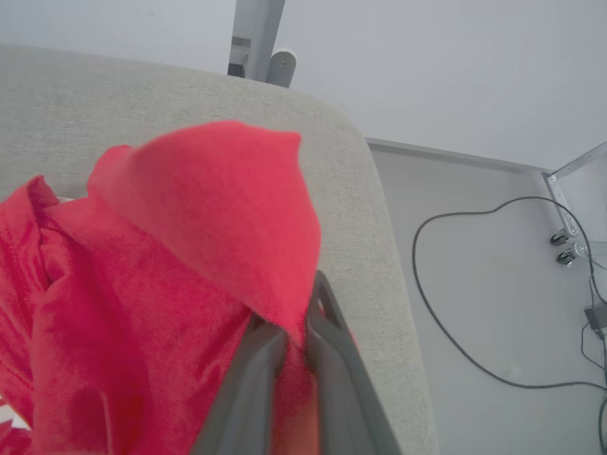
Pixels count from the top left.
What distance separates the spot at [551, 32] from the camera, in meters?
0.639 m.
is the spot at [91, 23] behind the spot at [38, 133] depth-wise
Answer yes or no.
Yes.
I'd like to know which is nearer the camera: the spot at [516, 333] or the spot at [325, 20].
The spot at [325, 20].
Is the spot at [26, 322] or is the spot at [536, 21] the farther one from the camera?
The spot at [536, 21].
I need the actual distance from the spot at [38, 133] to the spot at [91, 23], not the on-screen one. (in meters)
0.253 m.
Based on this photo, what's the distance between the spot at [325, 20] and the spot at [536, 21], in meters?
0.435 m.
